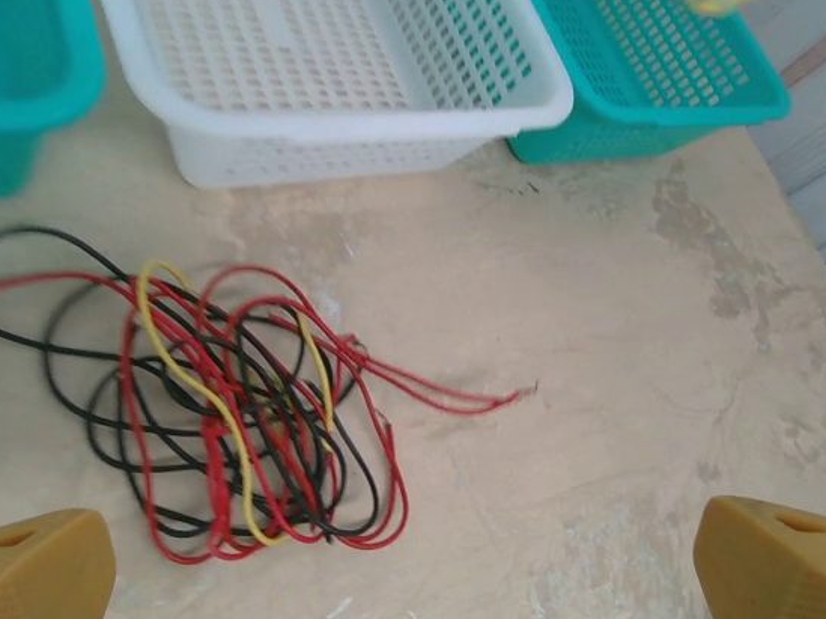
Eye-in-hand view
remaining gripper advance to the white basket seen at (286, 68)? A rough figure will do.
15 inches.
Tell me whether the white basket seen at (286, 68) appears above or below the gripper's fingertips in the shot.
Above.
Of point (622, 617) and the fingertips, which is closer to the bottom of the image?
Point (622, 617).
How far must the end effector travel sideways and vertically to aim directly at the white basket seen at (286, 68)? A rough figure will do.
Left 3 inches / up 2 inches.
